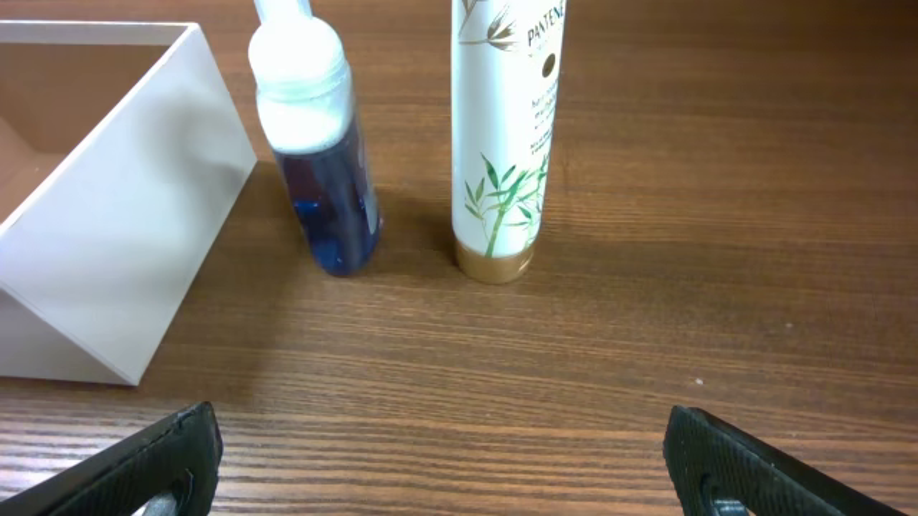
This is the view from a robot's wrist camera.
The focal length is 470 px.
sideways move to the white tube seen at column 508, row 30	right 0.018 m
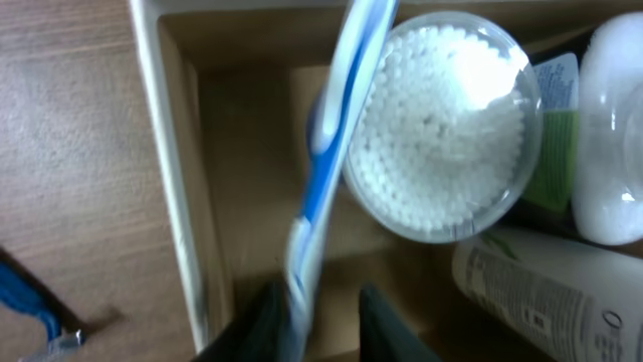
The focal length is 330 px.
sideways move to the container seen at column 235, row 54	left 0.036 m
